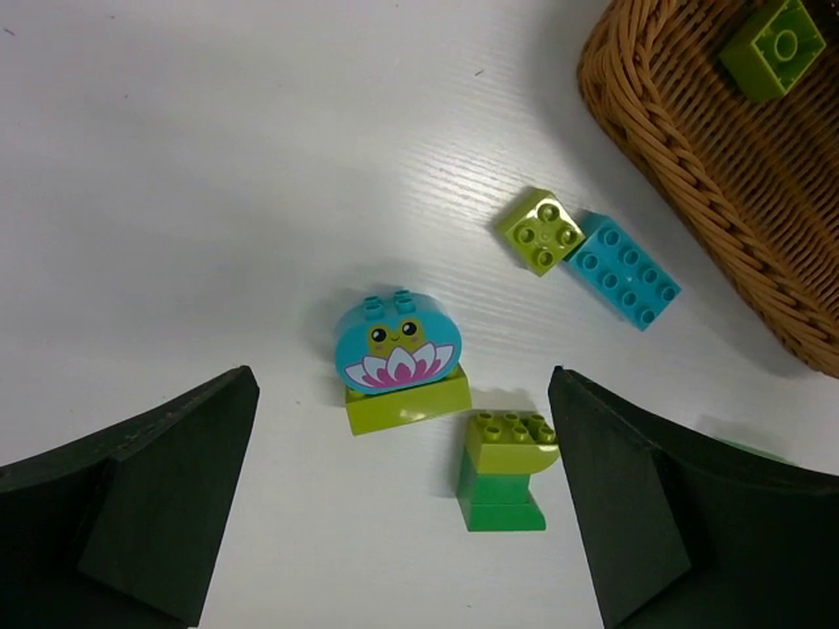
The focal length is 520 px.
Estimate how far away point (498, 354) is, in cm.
29.5
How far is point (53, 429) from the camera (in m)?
0.271
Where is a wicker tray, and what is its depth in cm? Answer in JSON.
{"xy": [747, 171], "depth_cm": 27.6}
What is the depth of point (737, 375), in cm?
32.4
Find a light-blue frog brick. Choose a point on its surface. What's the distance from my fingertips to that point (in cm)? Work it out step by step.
Where the fingertips would meet: at (401, 379), depth ≈ 14.9 cm
Light-blue frog brick: at (400, 341), depth ≈ 25.2 cm
Forward = object depth - fingertip depth = 25.2 - 14.9 = 10.3 cm
Right of the fingertips ≈ -0.5 cm
Down from the fingertips ≈ -0.6 cm
Total distance = √(forward² + right² + down²) = √(10.3² + (-0.5)² + (-0.6)²) = 10.3 cm
